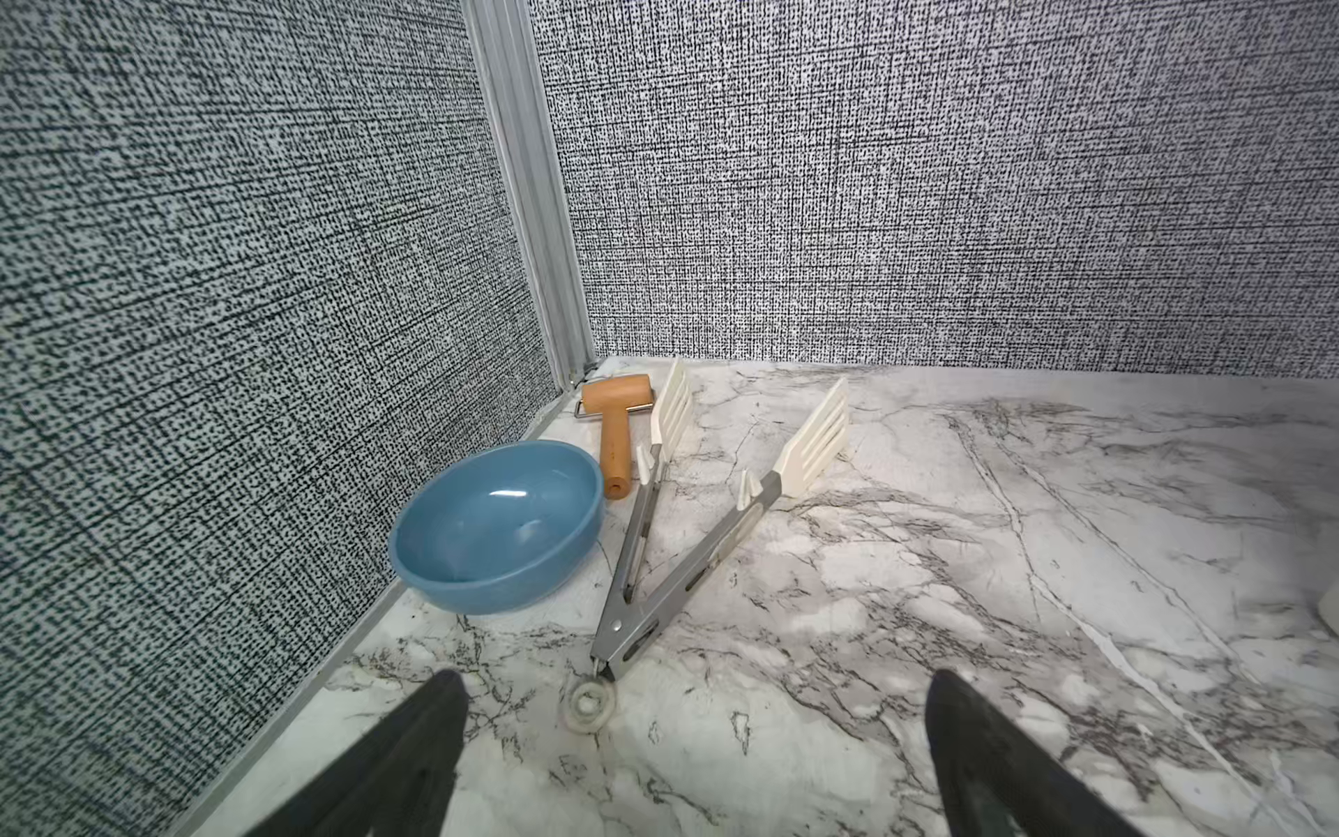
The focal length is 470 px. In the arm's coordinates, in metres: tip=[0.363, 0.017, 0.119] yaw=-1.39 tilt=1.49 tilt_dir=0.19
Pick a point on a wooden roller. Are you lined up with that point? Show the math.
Wooden roller: at (616, 426)
Where the gripper would land if lowered vertically: below the picture
Error right in the picture ≈ -0.061 m
Error up in the picture ≈ 0.260 m
Picture right, in the arm's axes = (cos(yaw), sin(yaw)) = (cos(-1.39), sin(-1.39)) = (0.180, -0.984)
Picture up, in the arm's axes = (-sin(yaw), cos(yaw)) = (0.984, 0.180)
Move = error right × picture right + error up × picture up = -0.061 × (0.180, -0.984) + 0.260 × (0.984, 0.180) = (0.245, 0.107) m
Goal = tip + move = (0.363, 0.017) + (0.245, 0.107) = (0.608, 0.124) m
Distance to move = √(0.245² + 0.107²) = 0.267 m
Lined up (within 0.02 m)? 0.267 ≥ 0.02, so no
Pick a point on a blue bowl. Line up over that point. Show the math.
Blue bowl: at (500, 528)
Where the gripper would land if lowered vertically: below the picture
Error right in the picture ≈ -0.124 m
Error up in the picture ≈ 0.164 m
Picture right, in the arm's axes = (cos(yaw), sin(yaw)) = (cos(-1.39), sin(-1.39)) = (0.180, -0.984)
Picture up, in the arm's axes = (-sin(yaw), cos(yaw)) = (0.984, 0.180)
Move = error right × picture right + error up × picture up = -0.124 × (0.180, -0.984) + 0.164 × (0.984, 0.180) = (0.139, 0.152) m
Goal = tip + move = (0.363, 0.017) + (0.139, 0.152) = (0.502, 0.169) m
Distance to move = √(0.139² + 0.152²) = 0.206 m
Lined up already (within 0.02 m)? 0.206 ≥ 0.02, so no
